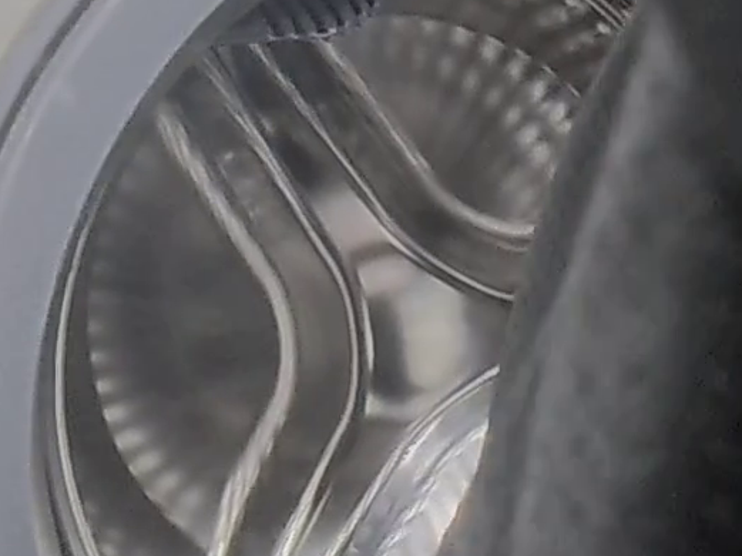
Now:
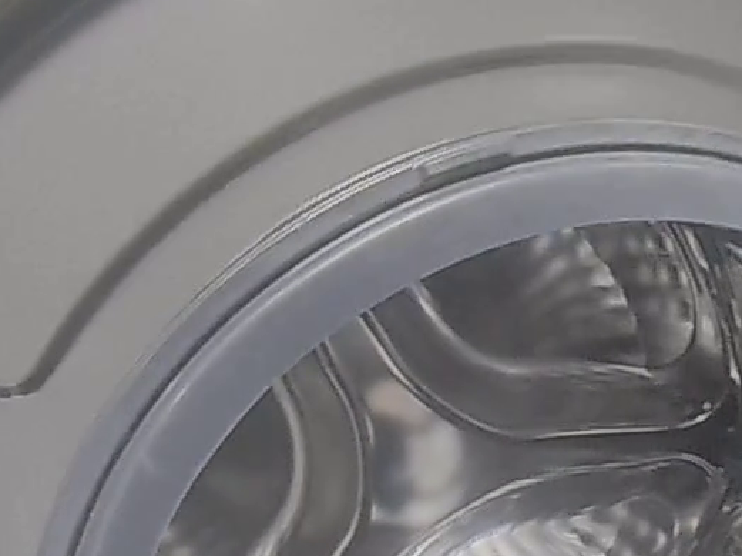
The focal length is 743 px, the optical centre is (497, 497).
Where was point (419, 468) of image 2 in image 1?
[417, 358]
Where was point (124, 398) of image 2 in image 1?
[33, 39]
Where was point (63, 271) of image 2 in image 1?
out of view
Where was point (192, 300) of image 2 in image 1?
out of view
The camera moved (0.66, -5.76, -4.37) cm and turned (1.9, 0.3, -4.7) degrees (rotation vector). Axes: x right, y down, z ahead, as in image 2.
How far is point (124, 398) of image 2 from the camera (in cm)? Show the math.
Match in image 1: (33, 39)
Lens distortion: too large to triangulate
Depth by eye ~ 14.3 cm
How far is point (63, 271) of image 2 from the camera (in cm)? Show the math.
Match in image 1: out of view, so can't triangulate
Depth by eye ~ 13.4 cm
